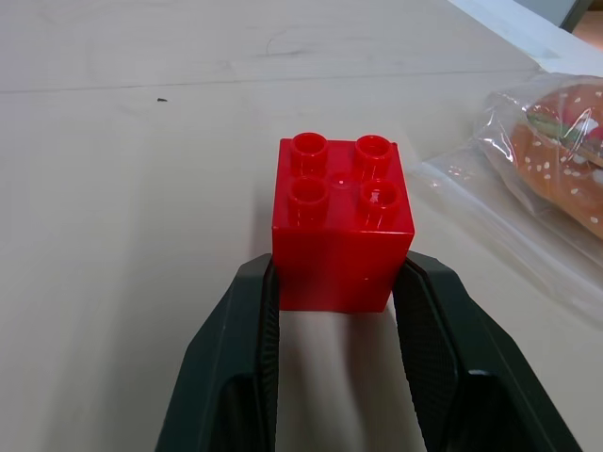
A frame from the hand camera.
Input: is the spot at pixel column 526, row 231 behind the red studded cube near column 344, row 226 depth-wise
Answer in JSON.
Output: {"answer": true}
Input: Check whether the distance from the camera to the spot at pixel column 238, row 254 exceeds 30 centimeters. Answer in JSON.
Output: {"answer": false}
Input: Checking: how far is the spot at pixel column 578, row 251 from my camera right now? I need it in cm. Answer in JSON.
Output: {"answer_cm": 12.4}
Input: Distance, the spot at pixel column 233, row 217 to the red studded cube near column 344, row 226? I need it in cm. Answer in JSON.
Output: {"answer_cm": 6.1}
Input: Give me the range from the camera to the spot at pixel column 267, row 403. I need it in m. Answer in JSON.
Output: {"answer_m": 0.063}
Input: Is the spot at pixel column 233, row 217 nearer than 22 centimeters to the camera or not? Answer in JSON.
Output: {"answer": true}
